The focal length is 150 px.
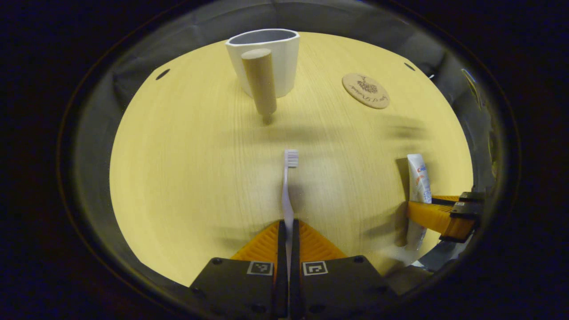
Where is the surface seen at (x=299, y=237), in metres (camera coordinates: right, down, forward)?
(0.012, 0.069, 0.102)

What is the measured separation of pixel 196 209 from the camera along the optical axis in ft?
0.45

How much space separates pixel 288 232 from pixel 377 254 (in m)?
0.14

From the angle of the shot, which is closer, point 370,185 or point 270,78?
point 270,78

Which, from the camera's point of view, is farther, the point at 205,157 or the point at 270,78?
the point at 205,157

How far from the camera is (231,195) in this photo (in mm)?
142

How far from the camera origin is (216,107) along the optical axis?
0.17 m

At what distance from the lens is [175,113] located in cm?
17.0

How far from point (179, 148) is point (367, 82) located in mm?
318

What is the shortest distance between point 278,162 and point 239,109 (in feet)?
0.31

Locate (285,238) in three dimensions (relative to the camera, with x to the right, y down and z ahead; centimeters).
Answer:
(0.0, 7.4, 10.7)

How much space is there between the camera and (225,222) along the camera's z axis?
135 mm

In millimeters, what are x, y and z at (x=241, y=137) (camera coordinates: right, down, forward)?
(-50, -33, 157)

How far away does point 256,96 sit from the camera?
0.10 metres

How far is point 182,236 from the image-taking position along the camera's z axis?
0.13 m

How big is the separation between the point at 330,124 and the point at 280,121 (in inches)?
2.42

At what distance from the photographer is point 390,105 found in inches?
6.73

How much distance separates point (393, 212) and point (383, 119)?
0.492 ft

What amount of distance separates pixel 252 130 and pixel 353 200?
0.480 ft

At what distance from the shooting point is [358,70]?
0.613ft

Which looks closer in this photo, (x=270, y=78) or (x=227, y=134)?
(x=270, y=78)
